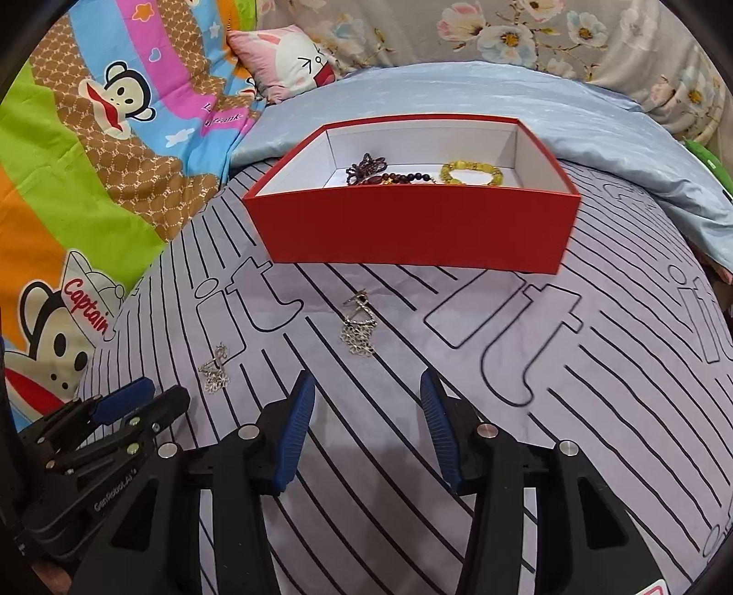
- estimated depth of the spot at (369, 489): 4.6 inches
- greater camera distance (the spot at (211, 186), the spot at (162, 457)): the spot at (211, 186)
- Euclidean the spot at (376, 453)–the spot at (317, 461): 1.2 inches
